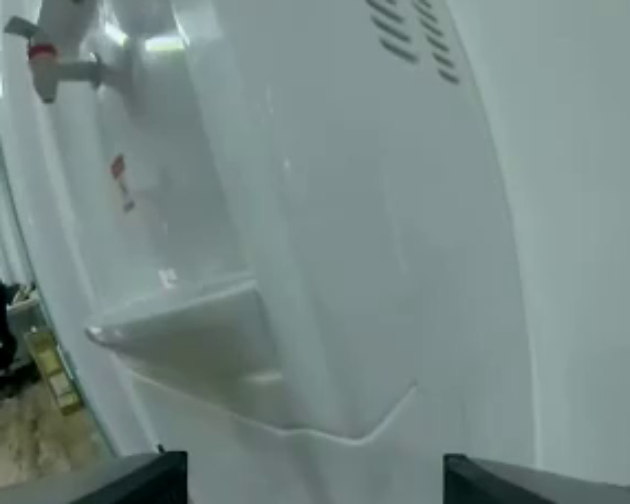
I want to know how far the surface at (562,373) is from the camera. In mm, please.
Roughly 266 millimetres from the viewpoint.
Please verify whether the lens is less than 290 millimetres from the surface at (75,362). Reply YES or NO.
NO.
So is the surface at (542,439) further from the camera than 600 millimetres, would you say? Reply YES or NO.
NO.
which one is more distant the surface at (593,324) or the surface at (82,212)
The surface at (82,212).
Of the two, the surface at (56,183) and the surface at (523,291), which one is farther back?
That would be the surface at (56,183).
